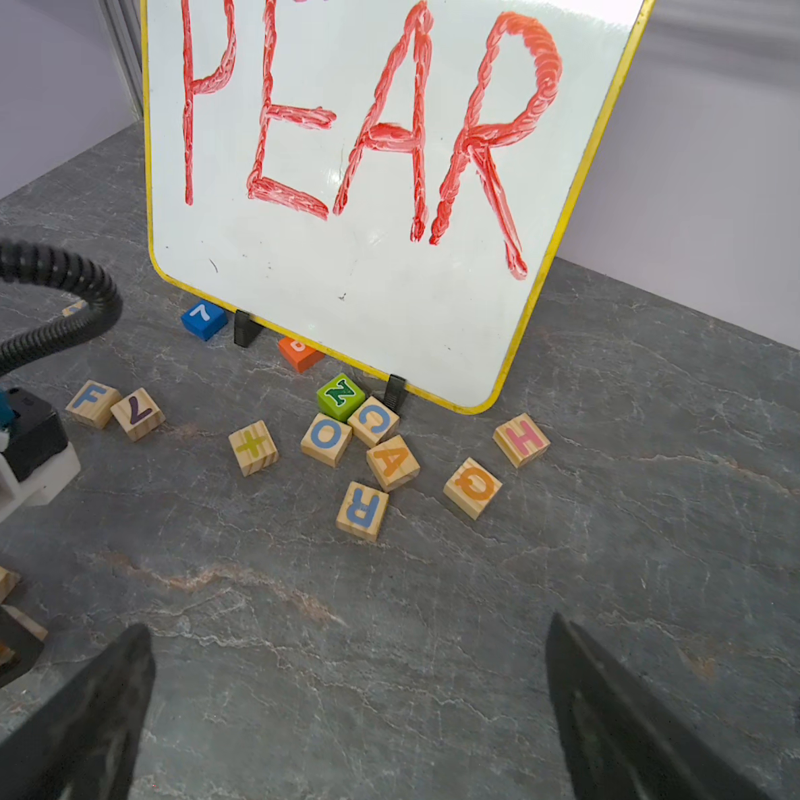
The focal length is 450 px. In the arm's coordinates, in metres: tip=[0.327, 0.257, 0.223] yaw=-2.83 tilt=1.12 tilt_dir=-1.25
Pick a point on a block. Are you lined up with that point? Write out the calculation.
Block: pixel (393, 461)
Where the gripper would land if lowered vertically: (354, 729)
Offset right in the picture ~ 0.030 m
Offset up in the picture ~ 0.155 m
Picture right, in the arm's axes = (cos(yaw), sin(yaw)) = (cos(-2.83), sin(-2.83)) = (-0.952, -0.307)
Picture up, in the arm's axes = (-sin(yaw), cos(yaw)) = (0.307, -0.952)
Move = offset right * picture right + offset up * picture up = 0.030 * (-0.952, -0.307) + 0.155 * (0.307, -0.952) = (0.019, -0.157) m
New position = tip + move = (0.327, 0.257) + (0.019, -0.157) = (0.346, 0.100) m
Distance to move = sqrt(0.019**2 + (-0.157)**2) = 0.158 m
Lined up (within 0.02 m)? 0.158 >= 0.02, so no
